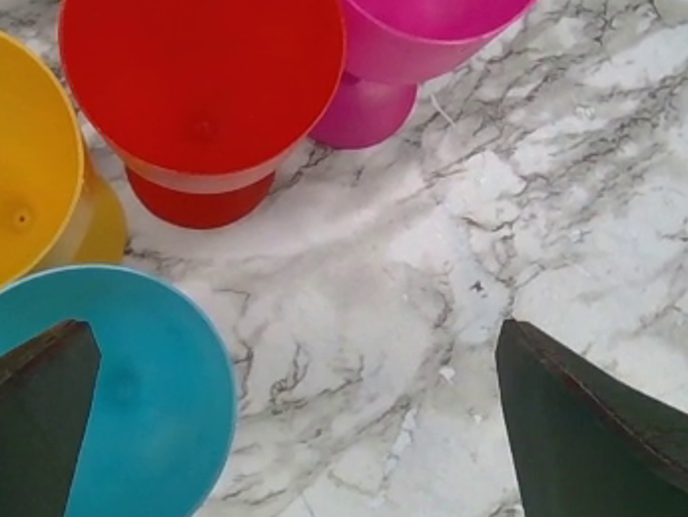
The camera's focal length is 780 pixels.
What's the distance to point [619, 374] from the camera position, in centimeters?
41.5 centimetres
How far back is point [266, 112] relative to point [166, 312], as seen by the camera, in centimeters?
5.8 centimetres
How far off is point [387, 306] from whoever took this picture, in centimeters?
39.7 centimetres
